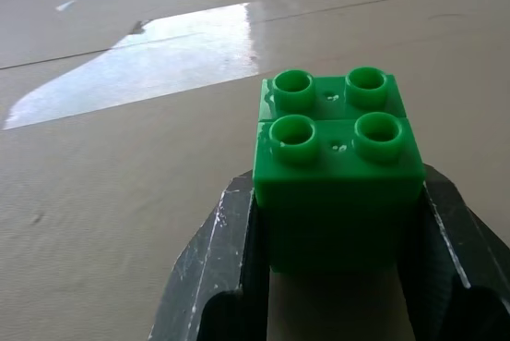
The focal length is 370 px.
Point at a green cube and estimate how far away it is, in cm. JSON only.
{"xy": [338, 173], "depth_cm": 6.9}
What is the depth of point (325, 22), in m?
0.170
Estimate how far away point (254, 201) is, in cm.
7.7
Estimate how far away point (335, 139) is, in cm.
7.6
